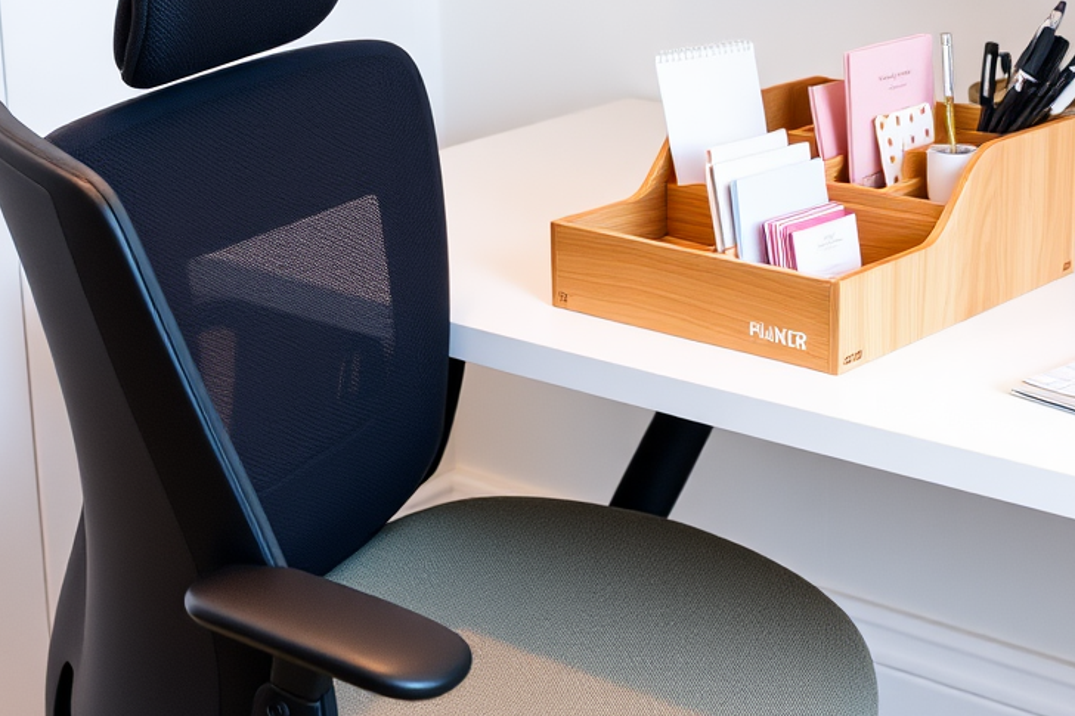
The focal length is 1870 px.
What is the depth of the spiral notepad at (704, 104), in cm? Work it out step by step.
Edge pixels: (681, 49), (703, 181)
True size across the line of sight ≈ 11.6 cm
Size in pixels = √((703 - 681)² + (181 - 49)²) = 134 px
Depth = focal length × true size / size in pixels = 1870 × 11.6 / 134 = 161.9 cm
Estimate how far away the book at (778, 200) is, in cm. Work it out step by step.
Edge pixels: (736, 245), (821, 160)
True size across the line of sight ≈ 9.8 cm
Size in pixels = √((821 - 736)² + (245 - 160)²) = 120 px
Depth = focal length × true size / size in pixels = 1870 × 9.8 / 120 = 152.7 cm
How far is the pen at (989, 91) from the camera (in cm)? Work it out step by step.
Edge pixels: (991, 40), (983, 130)
True size across the line of sight ≈ 8.5 cm
Size in pixels = √((991 - 983)² + (130 - 40)²) = 90 px
Depth = focal length × true size / size in pixels = 1870 × 8.5 / 90 = 176.6 cm
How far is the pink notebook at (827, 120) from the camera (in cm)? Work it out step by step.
Edge pixels: (825, 83), (836, 156)
True size across the line of sight ≈ 6.7 cm
Size in pixels = √((836 - 825)² + (156 - 83)²) = 74 px
Depth = focal length × true size / size in pixels = 1870 × 6.7 / 74 = 169.3 cm
